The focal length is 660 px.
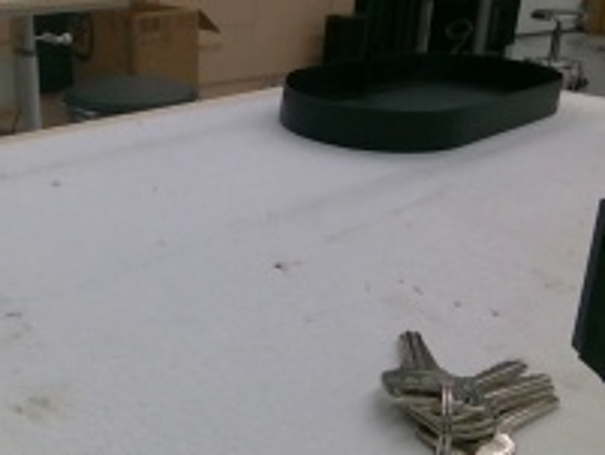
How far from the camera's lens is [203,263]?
294mm

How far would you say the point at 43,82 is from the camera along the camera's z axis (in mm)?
2235

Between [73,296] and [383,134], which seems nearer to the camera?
[73,296]

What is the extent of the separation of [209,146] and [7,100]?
1.799m

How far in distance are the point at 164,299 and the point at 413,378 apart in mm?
102

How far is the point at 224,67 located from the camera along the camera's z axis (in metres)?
2.958

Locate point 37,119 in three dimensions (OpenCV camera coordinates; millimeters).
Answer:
(-863, -352, 2017)

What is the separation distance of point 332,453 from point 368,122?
0.984ft

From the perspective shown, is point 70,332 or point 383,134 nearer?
point 70,332

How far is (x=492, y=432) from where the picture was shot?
20.6cm

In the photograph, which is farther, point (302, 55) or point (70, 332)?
point (302, 55)

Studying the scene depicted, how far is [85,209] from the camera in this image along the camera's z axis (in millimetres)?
338

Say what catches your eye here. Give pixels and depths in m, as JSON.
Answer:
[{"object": "keys", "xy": [468, 408], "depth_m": 0.210}]

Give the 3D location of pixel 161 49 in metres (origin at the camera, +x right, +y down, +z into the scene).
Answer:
(-0.520, -0.654, 2.327)

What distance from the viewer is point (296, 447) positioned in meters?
0.196

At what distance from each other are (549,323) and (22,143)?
1.132 feet

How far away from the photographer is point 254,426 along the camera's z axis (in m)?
0.201

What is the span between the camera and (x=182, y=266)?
290 millimetres
